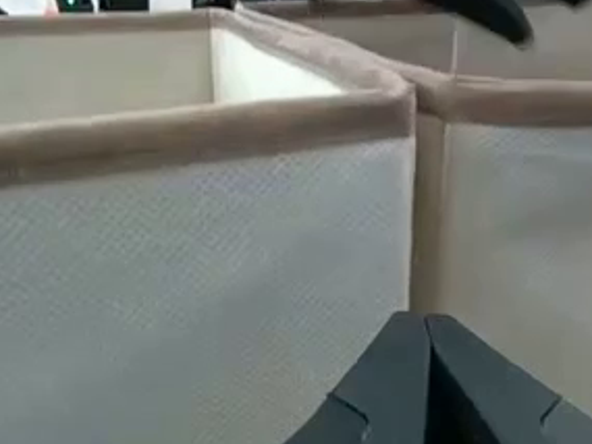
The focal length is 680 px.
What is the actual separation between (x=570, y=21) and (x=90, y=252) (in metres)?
0.441

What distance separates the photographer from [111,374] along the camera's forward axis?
5.33 inches

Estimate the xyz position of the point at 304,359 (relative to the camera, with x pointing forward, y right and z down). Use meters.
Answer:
(0.144, 0.002, 0.030)

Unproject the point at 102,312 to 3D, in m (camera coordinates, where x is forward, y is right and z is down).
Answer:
(0.130, -0.036, 0.017)

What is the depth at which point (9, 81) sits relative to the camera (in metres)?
0.393

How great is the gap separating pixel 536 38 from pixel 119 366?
42.5 centimetres

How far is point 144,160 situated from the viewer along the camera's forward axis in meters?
0.123

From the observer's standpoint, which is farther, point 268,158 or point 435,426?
point 268,158

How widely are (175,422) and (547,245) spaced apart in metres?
0.094

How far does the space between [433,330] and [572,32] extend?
0.445 m

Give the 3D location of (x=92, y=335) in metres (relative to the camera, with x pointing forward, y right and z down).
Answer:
(0.131, -0.039, 0.022)

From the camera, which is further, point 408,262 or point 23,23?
point 23,23

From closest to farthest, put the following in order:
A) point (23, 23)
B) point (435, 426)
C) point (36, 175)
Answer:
1. point (435, 426)
2. point (36, 175)
3. point (23, 23)

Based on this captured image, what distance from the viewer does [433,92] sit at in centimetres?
15.0

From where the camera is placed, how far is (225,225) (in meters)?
0.130

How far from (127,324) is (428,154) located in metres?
0.074

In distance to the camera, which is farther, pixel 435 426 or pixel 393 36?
pixel 393 36

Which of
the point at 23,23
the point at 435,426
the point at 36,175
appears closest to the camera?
the point at 435,426

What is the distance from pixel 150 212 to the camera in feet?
0.413

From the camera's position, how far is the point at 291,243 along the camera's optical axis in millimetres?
135

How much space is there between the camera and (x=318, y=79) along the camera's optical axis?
0.693ft

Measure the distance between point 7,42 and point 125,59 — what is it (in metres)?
0.063

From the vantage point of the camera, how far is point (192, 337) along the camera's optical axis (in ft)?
0.447
